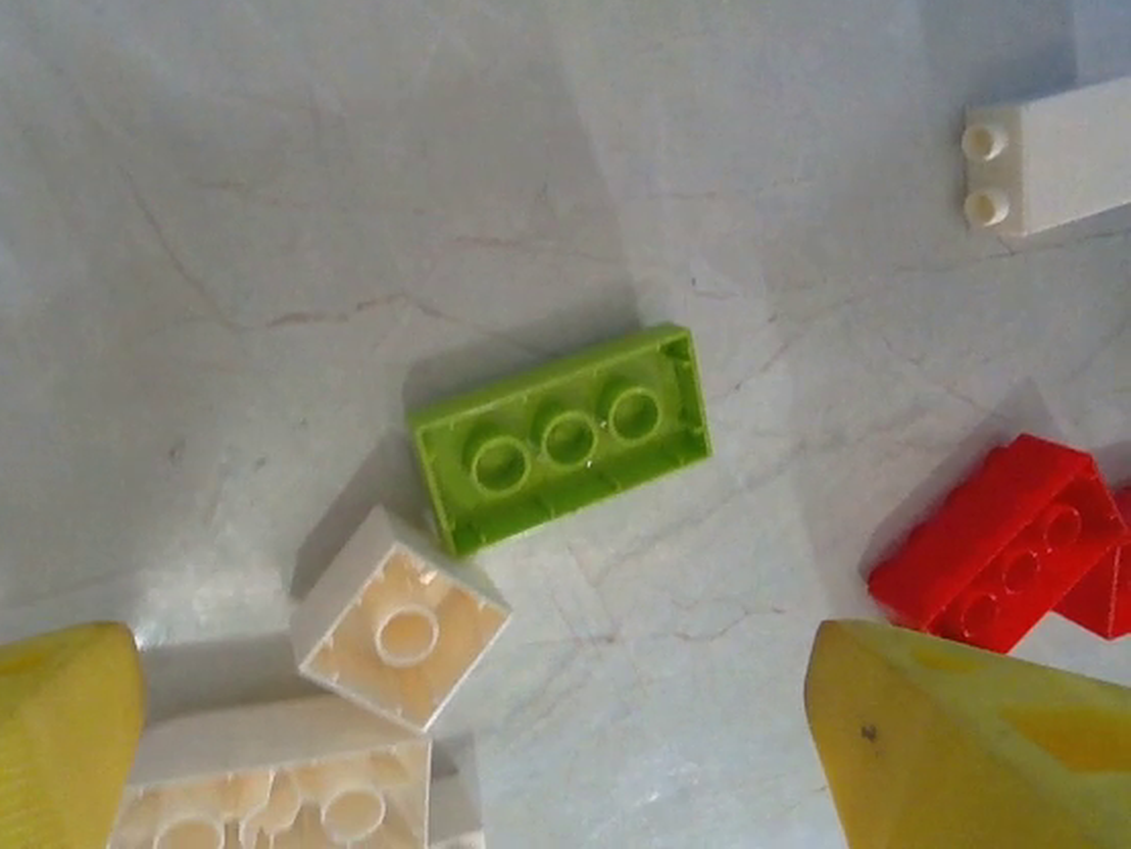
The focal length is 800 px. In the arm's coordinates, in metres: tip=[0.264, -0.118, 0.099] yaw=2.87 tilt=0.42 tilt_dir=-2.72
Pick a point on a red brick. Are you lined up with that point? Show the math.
Red brick: at (1001, 539)
Going straight down, the gripper lands at: (344, 458)
Offset right in the picture ≈ 0.162 m
Offset up in the picture ≈ -0.032 m
Picture right, in the arm's axes = (cos(yaw), sin(yaw)) = (cos(2.87), sin(2.87)) = (-0.963, 0.268)
Picture up, in the arm's axes = (-sin(yaw), cos(yaw)) = (-0.268, -0.963)
Move = offset right * picture right + offset up * picture up = 0.162 * (-0.963, 0.268) + (-0.032) * (-0.268, -0.963) = (-0.147, 0.074) m
Target = tip + move = (0.264, -0.118) + (-0.147, 0.074) = (0.117, -0.044) m
Length of the move = sqrt((-0.147)^2 + 0.074^2) = 0.165 m
Lined up (within 0.02 m)? 0.165 >= 0.02, so no
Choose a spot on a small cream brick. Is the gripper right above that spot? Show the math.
Small cream brick: at (403, 619)
Going straight down, the gripper lands at: (344, 458)
Offset right in the picture ≈ 0.008 m
Offset up in the picture ≈ -0.028 m
Picture right, in the arm's axes = (cos(yaw), sin(yaw)) = (cos(2.87), sin(2.87)) = (-0.963, 0.268)
Picture up, in the arm's axes = (-sin(yaw), cos(yaw)) = (-0.268, -0.963)
Move = offset right * picture right + offset up * picture up = 0.008 * (-0.963, 0.268) + (-0.028) * (-0.268, -0.963) = (0.000, 0.029) m
Target = tip + move = (0.264, -0.118) + (0.000, 0.029) = (0.264, -0.089) m
Length of the move = sqrt(0.000^2 + 0.029^2) = 0.029 m
Lined up (within 0.02 m)? 0.029 >= 0.02, so no
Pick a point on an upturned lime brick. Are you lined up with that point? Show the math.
Upturned lime brick: at (562, 437)
Going straight down, the gripper lands at: (344, 458)
Offset right in the picture ≈ 0.047 m
Offset up in the picture ≈ 0.003 m
Picture right, in the arm's axes = (cos(yaw), sin(yaw)) = (cos(2.87), sin(2.87)) = (-0.963, 0.268)
Picture up, in the arm's axes = (-sin(yaw), cos(yaw)) = (-0.268, -0.963)
Move = offset right * picture right + offset up * picture up = 0.047 * (-0.963, 0.268) + 0.003 * (-0.268, -0.963) = (-0.046, 0.010) m
Target = tip + move = (0.264, -0.118) + (-0.046, 0.010) = (0.218, -0.108) m
Length of the move = sqrt((-0.046)^2 + 0.010^2) = 0.047 m
Lined up (within 0.02 m)? 0.047 >= 0.02, so no
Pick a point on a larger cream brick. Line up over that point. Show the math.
Larger cream brick: at (284, 790)
Going straight down, the gripper lands at: (344, 458)
Offset right in the picture ≈ -0.017 m
Offset up in the picture ≈ -0.064 m
Picture right, in the arm's axes = (cos(yaw), sin(yaw)) = (cos(2.87), sin(2.87)) = (-0.963, 0.268)
Picture up, in the arm's axes = (-sin(yaw), cos(yaw)) = (-0.268, -0.963)
Move = offset right * picture right + offset up * picture up = -0.017 * (-0.963, 0.268) + (-0.064) * (-0.268, -0.963) = (0.034, 0.057) m
Target = tip + move = (0.264, -0.118) + (0.034, 0.057) = (0.298, -0.061) m
Length of the move = sqrt(0.034^2 + 0.057^2) = 0.066 m
Lined up already (within 0.02 m)? 0.066 >= 0.02, so no
